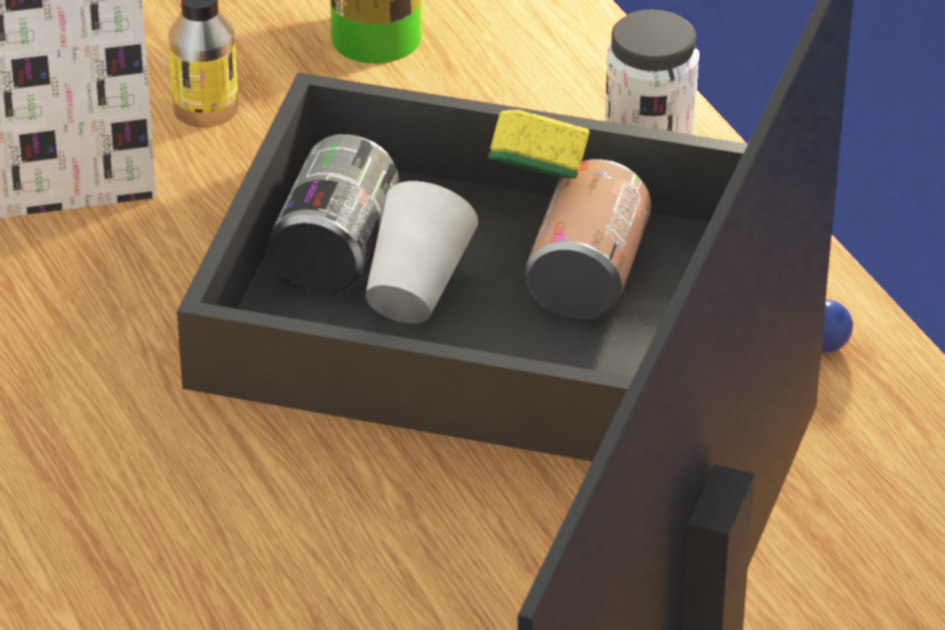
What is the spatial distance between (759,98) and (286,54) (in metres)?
1.344

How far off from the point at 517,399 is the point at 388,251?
0.584ft

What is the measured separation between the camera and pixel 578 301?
8.356ft

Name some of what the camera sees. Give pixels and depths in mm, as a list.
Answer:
- can [589, 240]: 2520 mm

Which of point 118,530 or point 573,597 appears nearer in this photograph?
point 573,597

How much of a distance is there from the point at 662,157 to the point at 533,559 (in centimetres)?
39.9

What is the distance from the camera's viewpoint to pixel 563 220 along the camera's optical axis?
2542 mm

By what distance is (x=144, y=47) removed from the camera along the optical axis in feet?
8.480

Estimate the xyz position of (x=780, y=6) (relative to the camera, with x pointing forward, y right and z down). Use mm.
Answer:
(4221, 380, -381)

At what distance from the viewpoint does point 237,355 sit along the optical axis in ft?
8.110

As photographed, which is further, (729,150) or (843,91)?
(729,150)

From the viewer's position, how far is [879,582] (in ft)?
7.730

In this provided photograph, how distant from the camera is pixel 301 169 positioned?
2.619 meters

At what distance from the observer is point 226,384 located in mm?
2493

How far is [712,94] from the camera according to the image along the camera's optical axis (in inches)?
160.72

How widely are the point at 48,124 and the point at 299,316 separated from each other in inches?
9.75

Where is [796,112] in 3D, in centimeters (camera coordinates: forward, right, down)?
(204.3, 19.4, -12.1)
